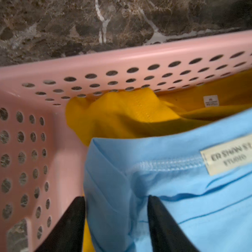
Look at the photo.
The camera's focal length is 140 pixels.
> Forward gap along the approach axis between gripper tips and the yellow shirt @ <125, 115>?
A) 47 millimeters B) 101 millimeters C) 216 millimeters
A
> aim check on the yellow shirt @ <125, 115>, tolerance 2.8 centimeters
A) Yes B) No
B
